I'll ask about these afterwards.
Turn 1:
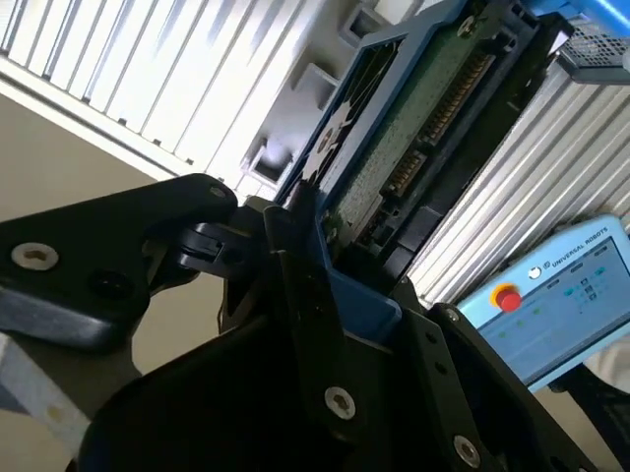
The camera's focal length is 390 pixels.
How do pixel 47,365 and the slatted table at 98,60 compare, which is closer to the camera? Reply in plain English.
That would be pixel 47,365.
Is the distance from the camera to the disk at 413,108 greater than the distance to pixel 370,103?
No.
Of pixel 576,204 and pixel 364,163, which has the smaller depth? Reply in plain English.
Pixel 364,163.
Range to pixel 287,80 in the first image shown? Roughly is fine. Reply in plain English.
42 cm, roughly.
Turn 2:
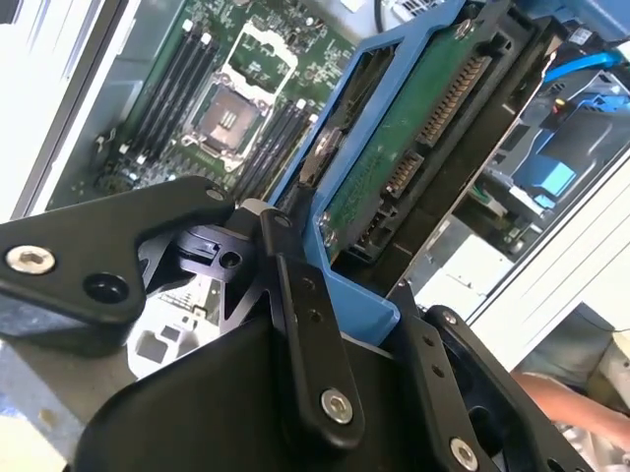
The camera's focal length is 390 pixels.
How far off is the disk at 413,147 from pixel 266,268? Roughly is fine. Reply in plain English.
Close to 6 cm.
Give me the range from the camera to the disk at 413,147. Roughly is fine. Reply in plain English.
That's 12 cm.
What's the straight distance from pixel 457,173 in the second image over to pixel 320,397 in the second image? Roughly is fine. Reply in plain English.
Around 8 cm.
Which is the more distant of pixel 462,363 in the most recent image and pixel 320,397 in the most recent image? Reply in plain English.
That's pixel 462,363 in the most recent image.
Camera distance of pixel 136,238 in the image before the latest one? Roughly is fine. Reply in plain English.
About 8 cm from the camera.
